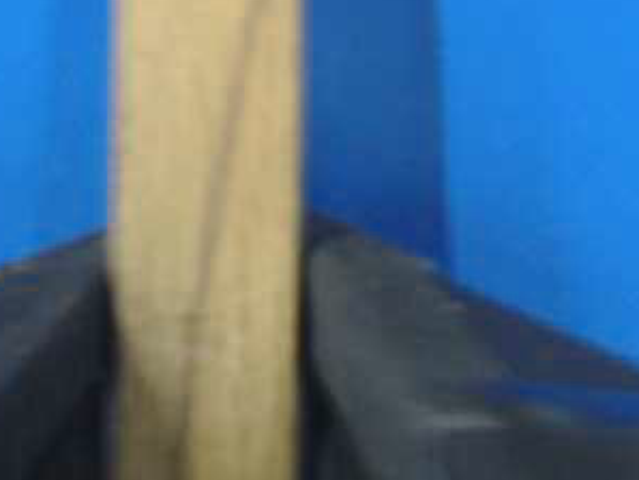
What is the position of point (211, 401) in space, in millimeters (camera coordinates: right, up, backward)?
(-10, -15, -131)

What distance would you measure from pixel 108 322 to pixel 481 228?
1.78 inches

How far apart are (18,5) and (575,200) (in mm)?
65

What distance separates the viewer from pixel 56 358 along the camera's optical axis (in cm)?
10.7

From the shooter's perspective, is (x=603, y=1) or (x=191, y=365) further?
(x=603, y=1)

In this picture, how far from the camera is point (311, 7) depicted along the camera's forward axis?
0.504 feet

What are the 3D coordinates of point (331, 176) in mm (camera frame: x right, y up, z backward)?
(1, 7, -152)

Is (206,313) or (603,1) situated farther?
(603,1)

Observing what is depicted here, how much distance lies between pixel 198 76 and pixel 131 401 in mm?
31

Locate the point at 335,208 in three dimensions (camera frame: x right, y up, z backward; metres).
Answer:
(0.002, 0.003, -0.151)

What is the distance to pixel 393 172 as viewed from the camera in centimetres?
15.3

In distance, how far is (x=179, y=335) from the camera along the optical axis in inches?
5.14

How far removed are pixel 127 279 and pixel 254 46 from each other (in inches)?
0.99

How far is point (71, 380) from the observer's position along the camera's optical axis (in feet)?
0.372

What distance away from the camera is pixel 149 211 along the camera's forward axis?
0.130 meters

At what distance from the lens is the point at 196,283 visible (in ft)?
0.429

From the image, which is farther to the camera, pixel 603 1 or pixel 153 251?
pixel 603 1

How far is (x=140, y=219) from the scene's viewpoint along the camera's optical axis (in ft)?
0.427

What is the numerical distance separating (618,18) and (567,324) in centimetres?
3.5

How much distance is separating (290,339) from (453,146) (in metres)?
0.035

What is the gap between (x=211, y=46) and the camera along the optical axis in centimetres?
13.1
